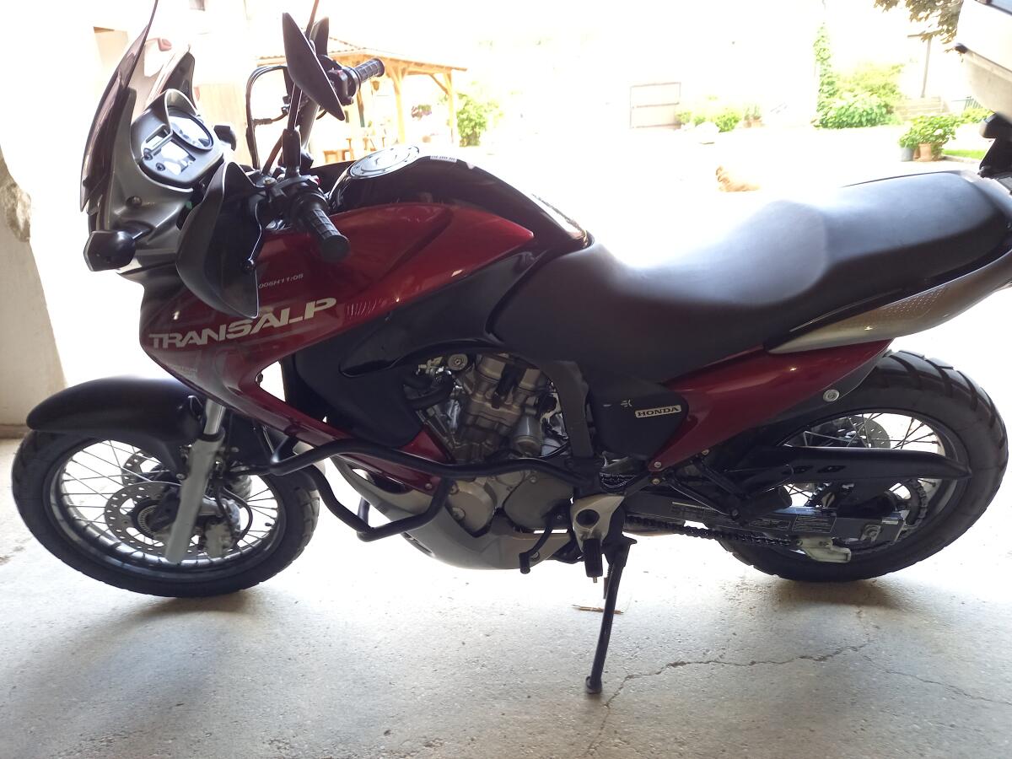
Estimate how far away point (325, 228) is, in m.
0.92
